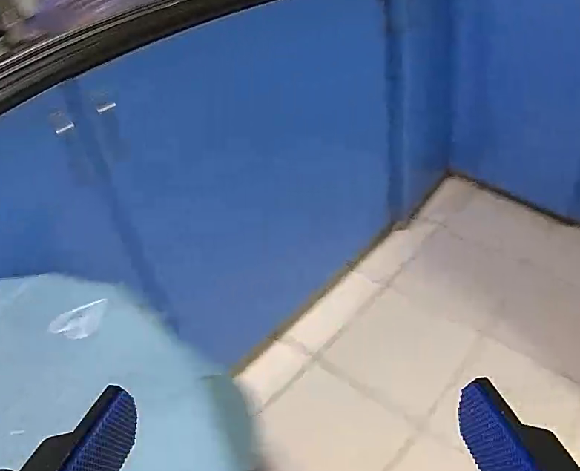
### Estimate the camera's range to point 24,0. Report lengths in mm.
around 730 mm

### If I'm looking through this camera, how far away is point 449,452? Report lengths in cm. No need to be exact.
around 78 cm

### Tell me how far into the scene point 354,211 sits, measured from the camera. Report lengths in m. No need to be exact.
around 1.11 m

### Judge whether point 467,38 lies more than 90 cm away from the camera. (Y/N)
Y

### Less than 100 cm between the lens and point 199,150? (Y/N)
Y

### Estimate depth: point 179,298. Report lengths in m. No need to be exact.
around 0.78 m

